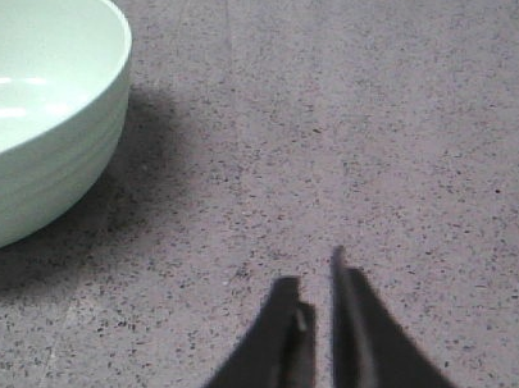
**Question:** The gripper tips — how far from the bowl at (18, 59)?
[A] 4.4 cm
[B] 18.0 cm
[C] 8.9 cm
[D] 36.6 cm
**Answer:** [D] 36.6 cm

